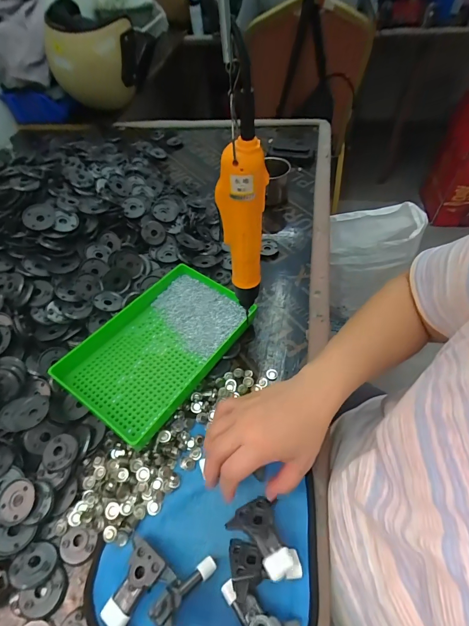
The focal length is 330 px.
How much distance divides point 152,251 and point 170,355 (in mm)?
213

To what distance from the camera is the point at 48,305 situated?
0.465 m

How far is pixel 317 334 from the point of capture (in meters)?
0.475

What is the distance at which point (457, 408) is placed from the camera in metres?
0.240

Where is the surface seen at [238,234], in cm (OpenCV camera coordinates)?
(0.4, -7.6, 31.9)

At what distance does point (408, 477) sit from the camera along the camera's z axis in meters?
0.261

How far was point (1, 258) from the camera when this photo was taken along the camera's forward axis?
0.475 m

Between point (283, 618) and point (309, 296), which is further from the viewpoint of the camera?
point (309, 296)

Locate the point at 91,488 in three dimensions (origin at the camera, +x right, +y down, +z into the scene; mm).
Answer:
(-161, 197, 370)

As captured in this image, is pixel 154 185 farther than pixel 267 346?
Yes

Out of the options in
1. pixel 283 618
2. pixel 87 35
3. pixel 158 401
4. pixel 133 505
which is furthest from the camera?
pixel 87 35

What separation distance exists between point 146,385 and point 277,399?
7.10 inches

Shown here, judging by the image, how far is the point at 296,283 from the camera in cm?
54.8

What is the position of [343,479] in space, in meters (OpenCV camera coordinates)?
(0.112, 0.171, 0.338)

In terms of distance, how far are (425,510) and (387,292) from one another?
23.2 centimetres

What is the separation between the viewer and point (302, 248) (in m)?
0.602

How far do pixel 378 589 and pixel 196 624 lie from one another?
164 mm

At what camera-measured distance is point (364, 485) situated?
0.312 metres

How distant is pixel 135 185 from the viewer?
0.601 m

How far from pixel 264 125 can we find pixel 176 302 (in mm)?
687

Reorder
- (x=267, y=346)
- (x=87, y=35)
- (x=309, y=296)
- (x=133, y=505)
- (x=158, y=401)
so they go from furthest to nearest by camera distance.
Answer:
(x=87, y=35)
(x=309, y=296)
(x=267, y=346)
(x=158, y=401)
(x=133, y=505)

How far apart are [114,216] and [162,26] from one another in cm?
132.8

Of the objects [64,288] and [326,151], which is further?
[326,151]
